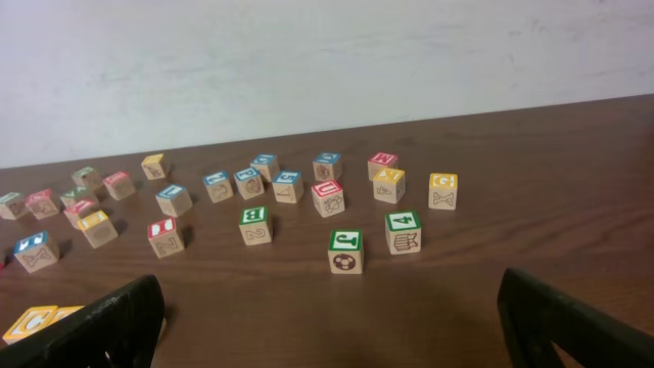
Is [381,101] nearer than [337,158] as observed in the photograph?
No

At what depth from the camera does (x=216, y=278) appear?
33.8 cm

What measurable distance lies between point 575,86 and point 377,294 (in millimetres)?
551

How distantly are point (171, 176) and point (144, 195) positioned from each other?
5.9cm

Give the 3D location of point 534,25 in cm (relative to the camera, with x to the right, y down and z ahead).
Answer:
(33.9, -25.2, 52.6)

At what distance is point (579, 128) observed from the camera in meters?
0.501

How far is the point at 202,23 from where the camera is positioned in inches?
21.01

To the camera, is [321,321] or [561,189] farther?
[561,189]

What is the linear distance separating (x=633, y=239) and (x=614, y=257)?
0.035 m

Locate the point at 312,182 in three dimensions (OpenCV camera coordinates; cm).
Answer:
(-1.6, 0.0, 47.2)

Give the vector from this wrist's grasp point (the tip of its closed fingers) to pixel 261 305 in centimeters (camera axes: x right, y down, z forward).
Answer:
(-5.7, 7.8, 20.8)

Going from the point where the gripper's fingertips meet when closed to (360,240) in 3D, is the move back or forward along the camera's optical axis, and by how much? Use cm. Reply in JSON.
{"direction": "forward", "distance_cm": 21.7}

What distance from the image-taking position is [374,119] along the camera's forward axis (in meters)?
0.613

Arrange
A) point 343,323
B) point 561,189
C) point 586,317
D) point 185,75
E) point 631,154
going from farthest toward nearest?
point 185,75, point 631,154, point 561,189, point 343,323, point 586,317

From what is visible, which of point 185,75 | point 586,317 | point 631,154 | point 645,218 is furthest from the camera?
point 185,75

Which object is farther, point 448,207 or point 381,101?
point 381,101

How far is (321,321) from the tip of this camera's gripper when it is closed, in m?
0.203

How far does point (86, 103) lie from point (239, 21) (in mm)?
337

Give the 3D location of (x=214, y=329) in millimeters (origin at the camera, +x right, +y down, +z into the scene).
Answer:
(-95, 129, 288)

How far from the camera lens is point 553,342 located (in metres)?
0.074

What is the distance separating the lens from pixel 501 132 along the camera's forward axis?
0.527 m

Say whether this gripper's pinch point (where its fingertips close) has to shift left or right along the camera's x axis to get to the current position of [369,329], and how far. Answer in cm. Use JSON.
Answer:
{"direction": "right", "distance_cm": 3.7}

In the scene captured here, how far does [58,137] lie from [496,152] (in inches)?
31.26

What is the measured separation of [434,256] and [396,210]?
82mm

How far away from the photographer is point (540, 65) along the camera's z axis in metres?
0.557

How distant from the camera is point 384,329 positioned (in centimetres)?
26.6

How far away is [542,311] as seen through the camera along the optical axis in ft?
0.246
